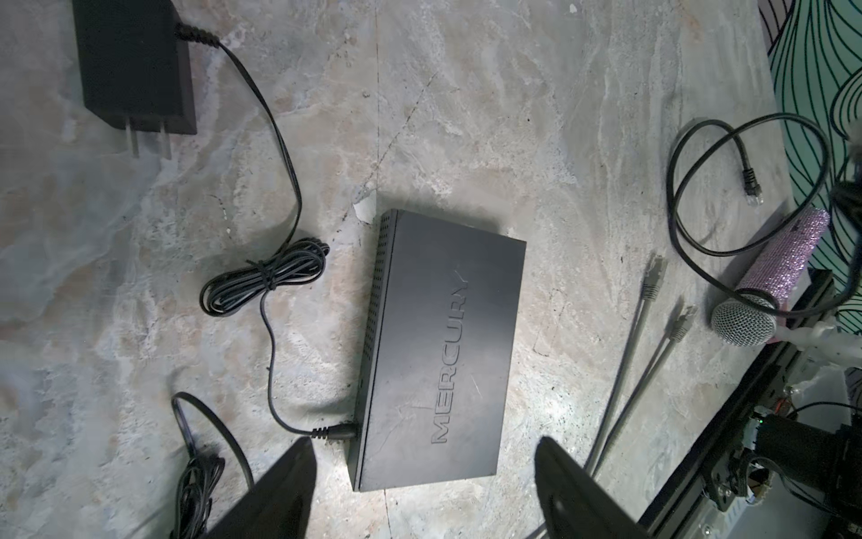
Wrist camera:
With x increasing to the right across the image, is the x-coordinate of the black switch less than that of the thin black power lead?
No
Suppose this picture is shown in an ordinary, unmirrored preview. Does the thin black power lead appear on the left or right side of the black switch?
Left
